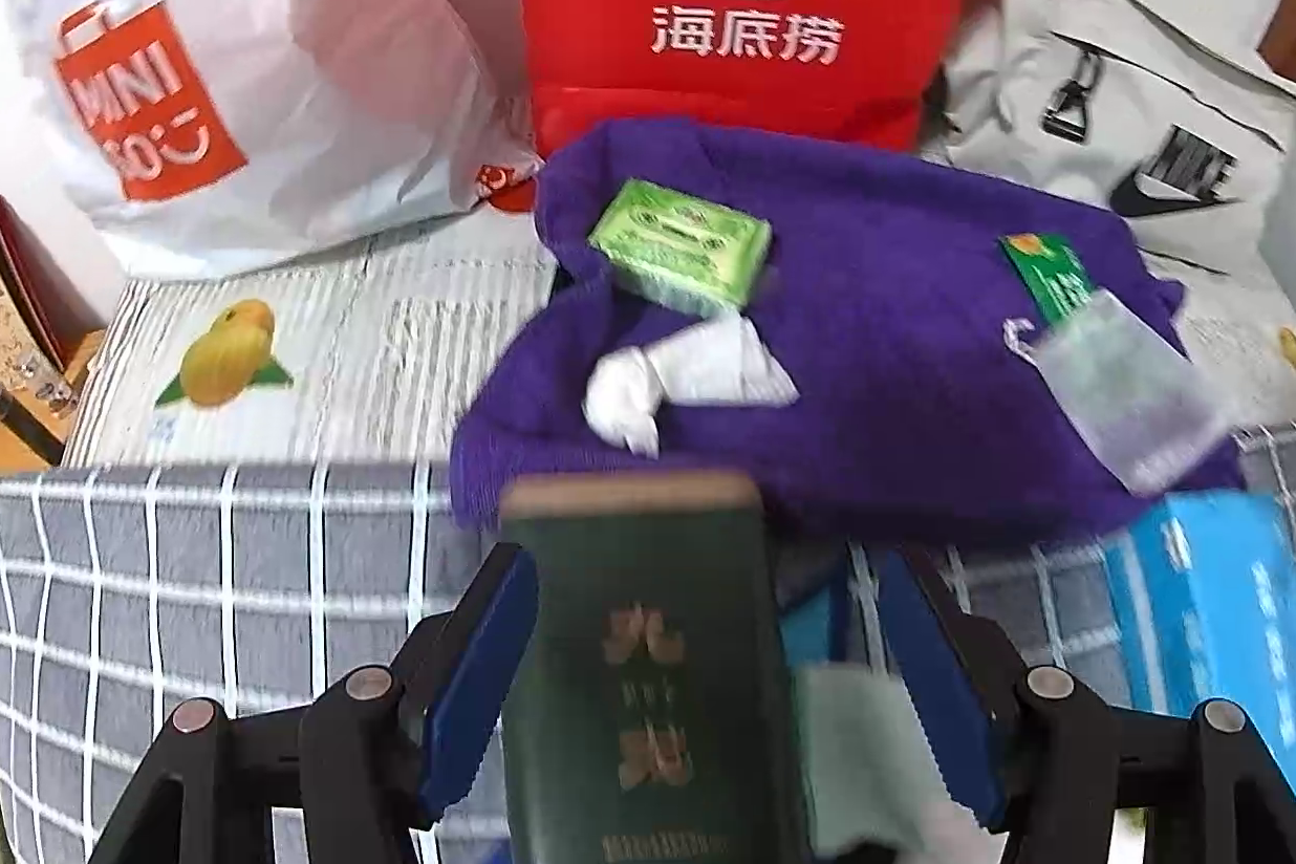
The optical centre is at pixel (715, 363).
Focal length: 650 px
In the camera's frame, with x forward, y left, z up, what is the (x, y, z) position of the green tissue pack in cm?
[28.2, 0.7, 6.0]
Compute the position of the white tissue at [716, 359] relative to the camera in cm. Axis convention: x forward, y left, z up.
[26.7, -0.3, 1.3]
